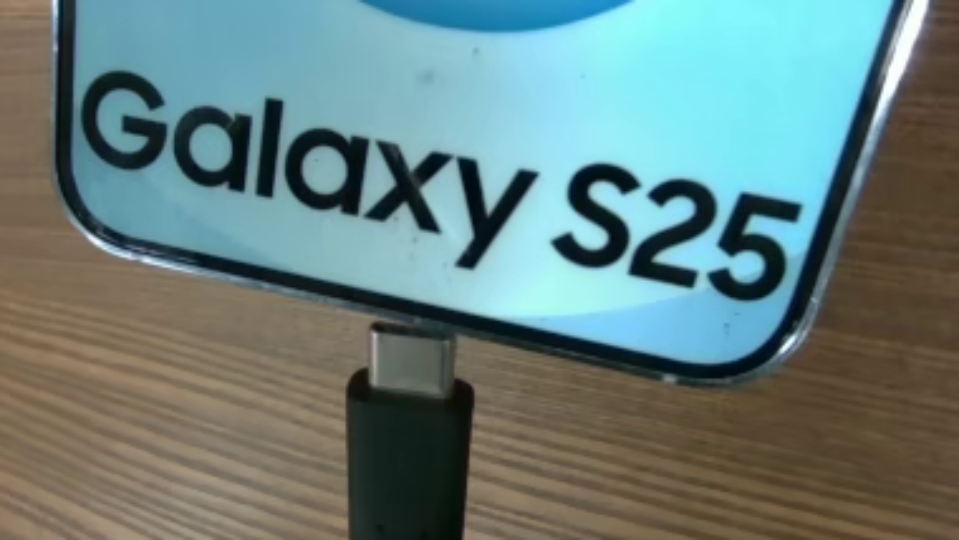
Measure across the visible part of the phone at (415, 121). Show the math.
True size ~ 7.0 cm
Opposite edges: (56, 121), (882, 121)
Size in the image = 882 - 56 = 826 px
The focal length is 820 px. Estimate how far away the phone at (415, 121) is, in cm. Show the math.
Depth = focal length * true size / size in the image = 820 * 7.0 / 826 = 6.9 cm
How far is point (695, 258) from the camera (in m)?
0.067
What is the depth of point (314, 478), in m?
0.304
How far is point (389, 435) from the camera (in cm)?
8.3
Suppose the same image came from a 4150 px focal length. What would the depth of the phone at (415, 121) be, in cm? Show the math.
Depth = focal length * true size / size in the image = 4150 * 7.0 / 826 = 35.2 cm
